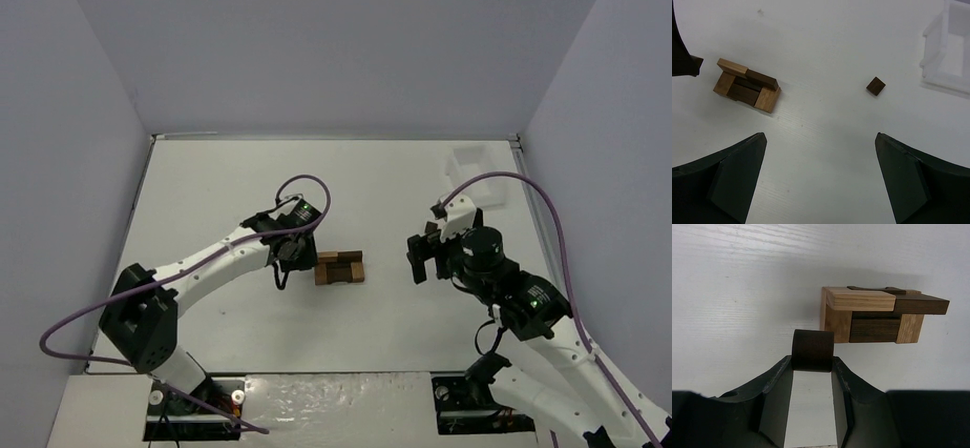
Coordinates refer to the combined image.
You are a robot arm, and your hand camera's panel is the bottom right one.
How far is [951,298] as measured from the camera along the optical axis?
9.69 inches

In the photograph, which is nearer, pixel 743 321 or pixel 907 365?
pixel 743 321

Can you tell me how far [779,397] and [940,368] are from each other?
11.44 inches

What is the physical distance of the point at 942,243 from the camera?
8.50 inches

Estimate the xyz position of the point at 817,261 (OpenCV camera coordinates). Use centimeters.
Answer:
(-0.5, -8.1, 20.0)

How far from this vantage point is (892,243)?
8.12 inches

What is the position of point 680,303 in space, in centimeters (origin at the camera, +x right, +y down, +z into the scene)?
(-15.0, -3.4, 19.2)

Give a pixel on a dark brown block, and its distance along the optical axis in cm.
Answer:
[812,350], 13.7 cm

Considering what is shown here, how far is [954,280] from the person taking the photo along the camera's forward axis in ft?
0.776

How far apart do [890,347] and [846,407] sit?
0.213 meters

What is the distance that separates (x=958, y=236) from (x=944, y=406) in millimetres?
265

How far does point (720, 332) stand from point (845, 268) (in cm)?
16.2

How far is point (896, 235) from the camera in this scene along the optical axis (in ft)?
0.669

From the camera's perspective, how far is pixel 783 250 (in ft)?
0.622

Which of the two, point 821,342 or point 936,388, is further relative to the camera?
point 936,388

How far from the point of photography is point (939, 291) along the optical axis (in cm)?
23.9

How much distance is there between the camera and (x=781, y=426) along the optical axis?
100 millimetres

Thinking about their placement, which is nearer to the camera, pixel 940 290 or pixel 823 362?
pixel 823 362

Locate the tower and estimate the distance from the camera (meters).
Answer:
(878, 314), 0.204 meters
